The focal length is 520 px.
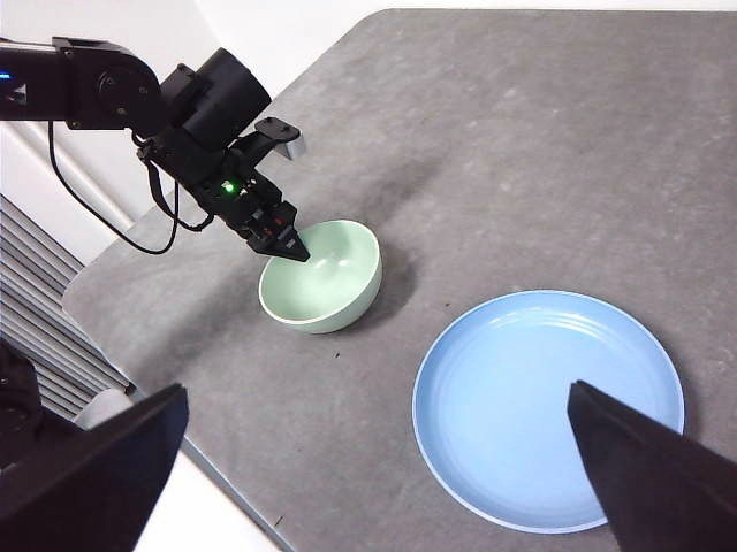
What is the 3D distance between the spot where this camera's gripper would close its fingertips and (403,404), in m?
0.351

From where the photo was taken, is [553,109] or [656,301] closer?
[656,301]

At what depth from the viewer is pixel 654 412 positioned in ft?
1.250

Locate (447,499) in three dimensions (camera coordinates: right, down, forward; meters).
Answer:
(0.054, 0.174, 0.400)

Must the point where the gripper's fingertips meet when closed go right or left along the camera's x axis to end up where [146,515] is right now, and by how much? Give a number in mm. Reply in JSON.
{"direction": "left", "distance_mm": 48}

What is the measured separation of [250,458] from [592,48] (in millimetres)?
653

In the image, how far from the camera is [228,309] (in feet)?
2.027

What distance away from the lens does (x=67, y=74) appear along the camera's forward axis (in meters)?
0.358

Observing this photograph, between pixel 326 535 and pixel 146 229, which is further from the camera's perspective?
pixel 146 229

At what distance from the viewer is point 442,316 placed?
50.6 cm

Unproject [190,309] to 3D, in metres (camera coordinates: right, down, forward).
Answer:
(-0.231, 0.044, 0.641)

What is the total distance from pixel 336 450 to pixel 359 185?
35.4cm

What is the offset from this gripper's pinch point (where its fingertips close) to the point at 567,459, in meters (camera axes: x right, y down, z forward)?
(0.139, 0.108, 0.263)

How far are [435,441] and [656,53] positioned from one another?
0.549 meters

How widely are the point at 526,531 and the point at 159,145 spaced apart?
410mm

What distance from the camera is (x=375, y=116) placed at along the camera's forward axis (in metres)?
0.772

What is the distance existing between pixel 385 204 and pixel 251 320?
8.39 inches

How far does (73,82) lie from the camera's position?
1.193ft

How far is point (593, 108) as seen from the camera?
619 mm

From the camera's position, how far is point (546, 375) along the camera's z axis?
0.433 m

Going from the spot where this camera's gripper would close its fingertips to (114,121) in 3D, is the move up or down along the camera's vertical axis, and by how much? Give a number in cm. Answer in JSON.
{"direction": "up", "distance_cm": 14.6}

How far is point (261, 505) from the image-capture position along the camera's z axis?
0.449 meters

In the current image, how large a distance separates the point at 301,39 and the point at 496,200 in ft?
2.485

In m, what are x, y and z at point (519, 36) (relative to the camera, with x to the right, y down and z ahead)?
(0.210, -0.353, 0.770)

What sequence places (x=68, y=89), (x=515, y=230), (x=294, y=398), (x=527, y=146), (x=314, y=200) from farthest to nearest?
(x=314, y=200), (x=527, y=146), (x=515, y=230), (x=294, y=398), (x=68, y=89)

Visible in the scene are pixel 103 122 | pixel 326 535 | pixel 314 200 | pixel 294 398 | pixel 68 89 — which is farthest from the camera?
pixel 314 200

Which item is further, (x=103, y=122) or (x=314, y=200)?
(x=314, y=200)
